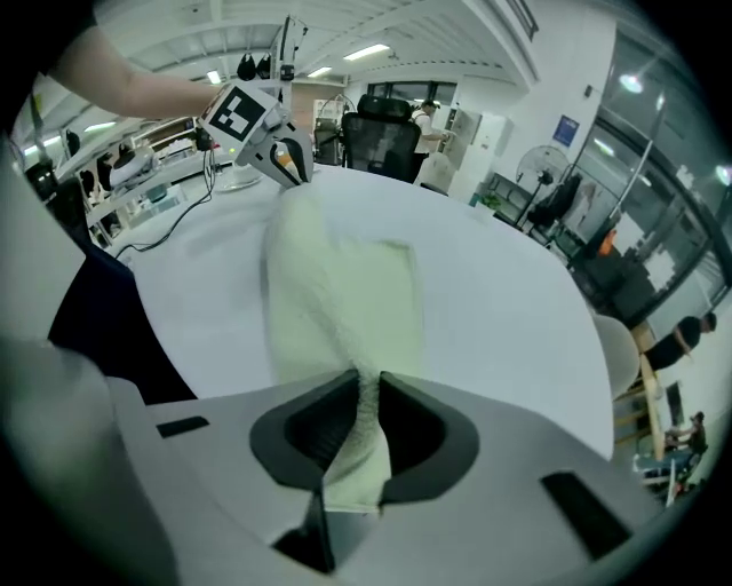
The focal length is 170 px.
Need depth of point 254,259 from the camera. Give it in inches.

8.7 inches

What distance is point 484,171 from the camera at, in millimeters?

2070 millimeters

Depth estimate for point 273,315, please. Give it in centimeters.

16.3 centimeters

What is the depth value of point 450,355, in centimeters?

16.9 centimeters

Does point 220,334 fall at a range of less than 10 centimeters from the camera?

No

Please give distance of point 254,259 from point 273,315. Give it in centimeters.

11.5 centimeters

